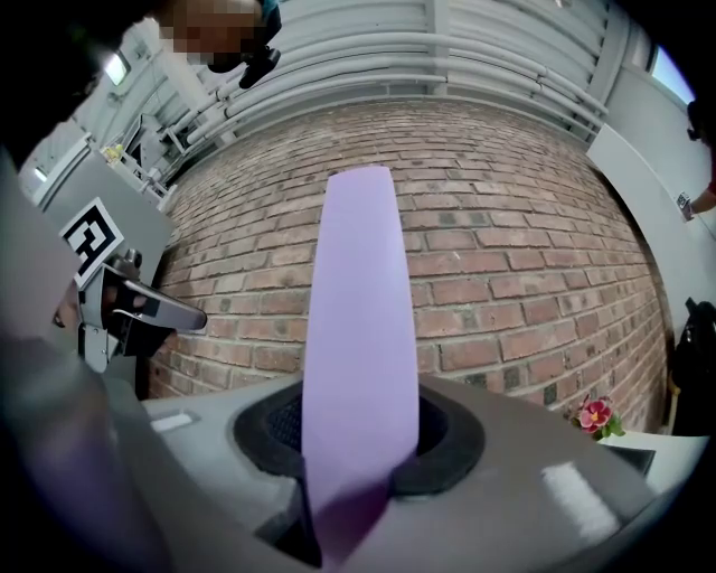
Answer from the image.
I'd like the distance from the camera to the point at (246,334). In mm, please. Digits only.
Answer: 335
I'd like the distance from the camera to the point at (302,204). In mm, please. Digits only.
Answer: 450
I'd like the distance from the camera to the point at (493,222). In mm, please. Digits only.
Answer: 335
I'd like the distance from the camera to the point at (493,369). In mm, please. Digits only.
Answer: 235
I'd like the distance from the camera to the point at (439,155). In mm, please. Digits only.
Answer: 454
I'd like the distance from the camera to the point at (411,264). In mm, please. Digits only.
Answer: 331
